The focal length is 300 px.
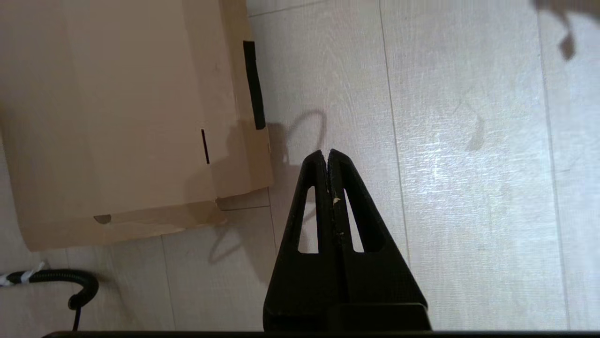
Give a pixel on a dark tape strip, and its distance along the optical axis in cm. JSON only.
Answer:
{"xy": [253, 85], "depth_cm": 38.1}

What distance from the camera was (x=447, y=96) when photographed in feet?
1.405

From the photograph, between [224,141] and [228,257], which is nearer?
[224,141]

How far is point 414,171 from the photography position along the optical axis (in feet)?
1.461

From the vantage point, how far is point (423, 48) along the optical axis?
1.406ft

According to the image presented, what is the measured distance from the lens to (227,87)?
357 mm

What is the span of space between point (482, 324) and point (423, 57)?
1.328 feet

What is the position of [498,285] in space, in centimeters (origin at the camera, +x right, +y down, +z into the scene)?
(28.9, 16.8, 43.8)

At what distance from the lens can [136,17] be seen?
357 mm

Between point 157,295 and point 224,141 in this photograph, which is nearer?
point 224,141

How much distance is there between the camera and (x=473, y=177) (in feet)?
1.414

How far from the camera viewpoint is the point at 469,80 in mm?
421

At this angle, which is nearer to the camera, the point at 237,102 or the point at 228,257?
the point at 237,102

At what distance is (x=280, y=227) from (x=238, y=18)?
31.0cm

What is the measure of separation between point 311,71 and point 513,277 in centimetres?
42.3

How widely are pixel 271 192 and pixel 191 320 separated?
279 mm

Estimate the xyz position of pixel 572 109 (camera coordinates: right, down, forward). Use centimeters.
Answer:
(36.5, -8.3, 40.1)

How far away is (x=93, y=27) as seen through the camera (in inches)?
14.50
